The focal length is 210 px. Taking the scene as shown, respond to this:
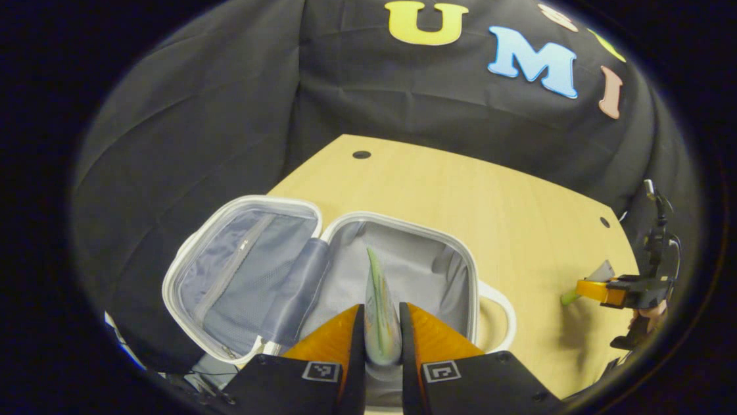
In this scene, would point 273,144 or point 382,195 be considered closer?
point 382,195

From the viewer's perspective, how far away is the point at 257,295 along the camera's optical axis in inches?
10.19

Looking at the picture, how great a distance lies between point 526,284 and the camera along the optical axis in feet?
1.029

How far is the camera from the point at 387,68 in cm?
81.1

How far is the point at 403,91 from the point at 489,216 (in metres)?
0.777

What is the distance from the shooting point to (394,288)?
320 mm

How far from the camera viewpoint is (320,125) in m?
1.146

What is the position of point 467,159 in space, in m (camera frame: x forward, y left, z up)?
(0.725, -0.377, 0.214)

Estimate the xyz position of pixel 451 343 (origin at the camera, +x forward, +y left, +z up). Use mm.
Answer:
(77, -40, -76)

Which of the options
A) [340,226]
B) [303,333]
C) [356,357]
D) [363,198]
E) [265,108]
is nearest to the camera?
[356,357]

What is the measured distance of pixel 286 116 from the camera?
111.2 centimetres

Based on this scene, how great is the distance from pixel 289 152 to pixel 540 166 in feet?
4.753

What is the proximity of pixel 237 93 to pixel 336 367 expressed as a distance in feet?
3.684

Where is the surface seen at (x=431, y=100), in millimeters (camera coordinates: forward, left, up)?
(840, -285, 572)

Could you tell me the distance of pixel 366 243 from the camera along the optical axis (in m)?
0.387

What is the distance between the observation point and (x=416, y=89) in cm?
83.3

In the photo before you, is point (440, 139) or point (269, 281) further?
point (440, 139)

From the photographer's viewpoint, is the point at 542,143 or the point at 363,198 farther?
the point at 542,143

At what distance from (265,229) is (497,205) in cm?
57.7

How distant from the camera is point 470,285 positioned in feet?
0.826

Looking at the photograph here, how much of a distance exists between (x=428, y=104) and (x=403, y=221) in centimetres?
80.1

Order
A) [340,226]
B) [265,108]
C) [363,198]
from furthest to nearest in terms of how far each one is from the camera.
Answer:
[265,108] → [363,198] → [340,226]

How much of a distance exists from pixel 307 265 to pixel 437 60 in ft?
3.424
